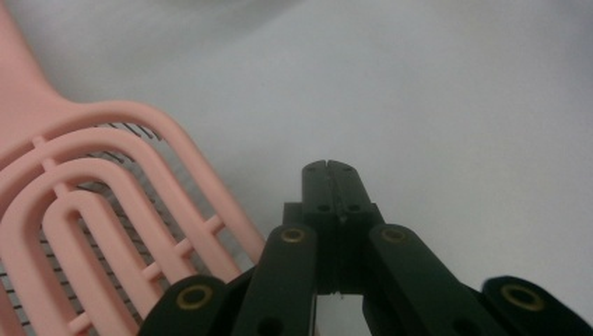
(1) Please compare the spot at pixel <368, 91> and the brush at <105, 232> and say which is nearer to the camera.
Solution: brush at <105, 232>
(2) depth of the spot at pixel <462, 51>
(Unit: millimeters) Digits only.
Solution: 199
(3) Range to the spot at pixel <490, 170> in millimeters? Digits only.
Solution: 167
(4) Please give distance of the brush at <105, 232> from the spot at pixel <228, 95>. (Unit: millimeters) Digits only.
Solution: 89
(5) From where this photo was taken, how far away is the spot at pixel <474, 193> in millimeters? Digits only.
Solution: 158
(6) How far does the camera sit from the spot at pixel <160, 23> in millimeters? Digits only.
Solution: 148
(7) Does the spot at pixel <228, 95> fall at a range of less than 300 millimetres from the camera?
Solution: yes
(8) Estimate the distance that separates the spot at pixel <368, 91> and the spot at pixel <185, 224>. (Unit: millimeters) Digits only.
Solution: 124
